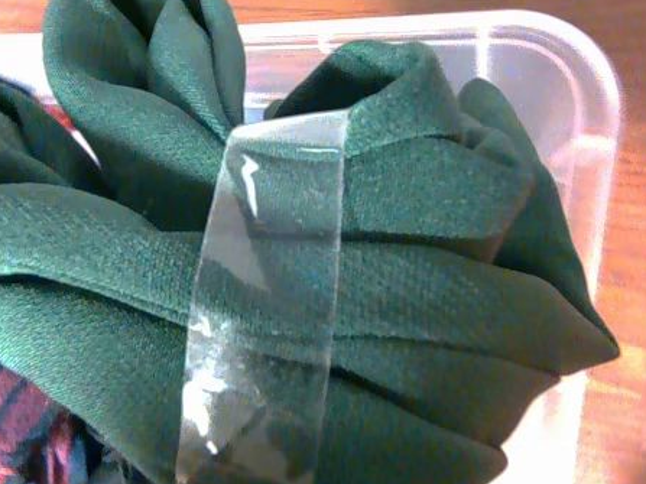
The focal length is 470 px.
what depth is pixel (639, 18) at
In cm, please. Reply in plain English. Measured from the camera, pixel (639, 18) is 22.3 centimetres away.
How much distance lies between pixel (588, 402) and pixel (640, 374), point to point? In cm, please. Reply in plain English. Pixel (640, 374) lies at a distance from pixel (588, 402) of about 2.6 centimetres.
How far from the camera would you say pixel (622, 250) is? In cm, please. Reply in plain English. Measured from the camera, pixel (622, 250) is 22.2 centimetres away.
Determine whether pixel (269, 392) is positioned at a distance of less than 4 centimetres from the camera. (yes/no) no
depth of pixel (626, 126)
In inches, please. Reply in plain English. The distance between the lens and pixel (626, 126) is 8.8 inches.
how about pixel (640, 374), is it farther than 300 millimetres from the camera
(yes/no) no
